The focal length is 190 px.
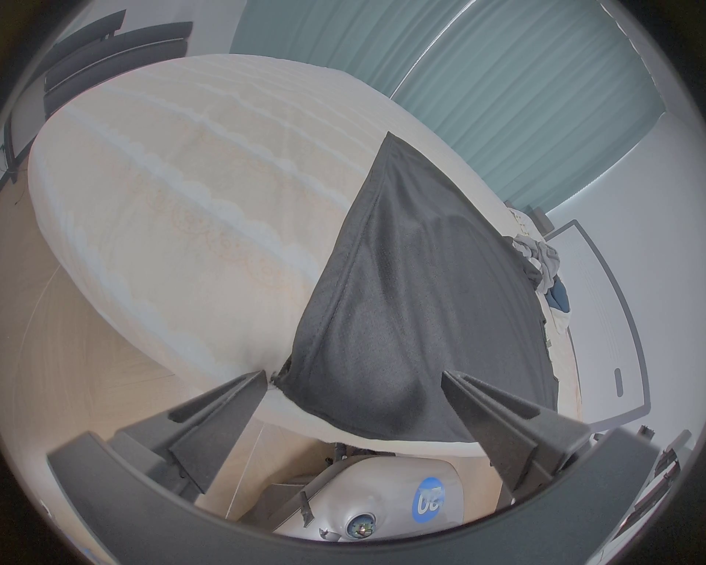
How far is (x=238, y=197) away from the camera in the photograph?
0.111 meters

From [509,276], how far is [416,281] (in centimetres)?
32.0

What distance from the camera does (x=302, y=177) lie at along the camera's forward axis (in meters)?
0.150

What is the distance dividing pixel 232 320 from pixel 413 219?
195 millimetres

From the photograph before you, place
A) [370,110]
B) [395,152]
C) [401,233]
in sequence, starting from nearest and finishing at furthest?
[401,233] → [395,152] → [370,110]

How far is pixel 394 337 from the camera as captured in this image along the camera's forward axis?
123 mm

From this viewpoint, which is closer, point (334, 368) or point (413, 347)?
point (334, 368)

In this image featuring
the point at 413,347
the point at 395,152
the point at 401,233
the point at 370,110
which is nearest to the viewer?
the point at 413,347

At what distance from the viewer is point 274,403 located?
85 millimetres

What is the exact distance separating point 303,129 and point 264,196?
0.477 feet

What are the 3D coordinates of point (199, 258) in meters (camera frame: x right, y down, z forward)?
(-0.081, -0.013, 0.084)

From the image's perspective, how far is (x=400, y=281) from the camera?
0.486 ft

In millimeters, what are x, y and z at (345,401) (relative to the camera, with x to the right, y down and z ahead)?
(-3, 66, 95)

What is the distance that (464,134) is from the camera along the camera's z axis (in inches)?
43.50

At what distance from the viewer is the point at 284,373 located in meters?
0.088

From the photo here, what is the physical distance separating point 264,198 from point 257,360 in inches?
4.14

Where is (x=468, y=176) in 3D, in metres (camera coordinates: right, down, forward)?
(0.499, -0.452, 0.669)

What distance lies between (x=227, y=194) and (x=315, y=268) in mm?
80

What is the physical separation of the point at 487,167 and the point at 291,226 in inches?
73.37

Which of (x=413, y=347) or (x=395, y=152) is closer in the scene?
(x=413, y=347)

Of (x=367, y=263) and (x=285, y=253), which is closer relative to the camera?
(x=285, y=253)

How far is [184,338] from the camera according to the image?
7.3 centimetres

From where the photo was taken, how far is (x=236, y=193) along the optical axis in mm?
111
